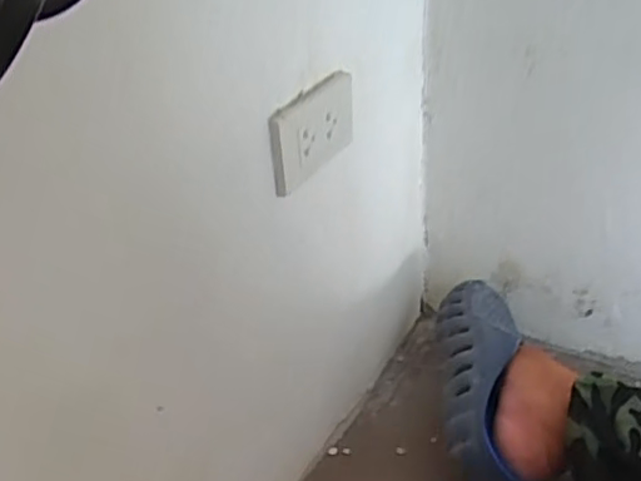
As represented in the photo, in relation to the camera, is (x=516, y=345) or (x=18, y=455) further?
(x=516, y=345)

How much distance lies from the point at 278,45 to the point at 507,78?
438mm

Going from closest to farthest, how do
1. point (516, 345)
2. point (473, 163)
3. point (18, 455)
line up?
point (18, 455) → point (516, 345) → point (473, 163)

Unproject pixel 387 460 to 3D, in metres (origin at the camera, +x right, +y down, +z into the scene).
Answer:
(0.073, 0.241, 0.812)

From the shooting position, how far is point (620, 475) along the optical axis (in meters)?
0.671

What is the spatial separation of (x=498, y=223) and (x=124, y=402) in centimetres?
62.6

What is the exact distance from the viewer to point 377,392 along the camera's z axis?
0.899m

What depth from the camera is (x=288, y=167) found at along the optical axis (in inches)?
24.82

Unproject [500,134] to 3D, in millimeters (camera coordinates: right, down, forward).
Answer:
(245, -144, 1015)

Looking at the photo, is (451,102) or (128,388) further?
(451,102)

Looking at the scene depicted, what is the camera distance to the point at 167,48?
0.617 meters

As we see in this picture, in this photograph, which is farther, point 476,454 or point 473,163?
point 473,163

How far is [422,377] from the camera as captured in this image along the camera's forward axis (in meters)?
0.940

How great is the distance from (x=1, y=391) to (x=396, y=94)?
1.638 ft

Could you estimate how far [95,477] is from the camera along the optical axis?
611mm

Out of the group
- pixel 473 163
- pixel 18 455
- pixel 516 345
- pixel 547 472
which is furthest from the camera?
pixel 473 163

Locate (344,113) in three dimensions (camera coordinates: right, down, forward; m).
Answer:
(0.023, -0.120, 0.697)

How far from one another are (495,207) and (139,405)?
2.008ft

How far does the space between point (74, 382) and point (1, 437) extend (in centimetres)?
6.7

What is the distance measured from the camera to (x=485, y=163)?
1.029m

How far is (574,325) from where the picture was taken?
3.032ft

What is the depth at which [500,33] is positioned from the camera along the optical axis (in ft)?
3.193

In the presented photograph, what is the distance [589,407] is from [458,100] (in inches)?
16.94
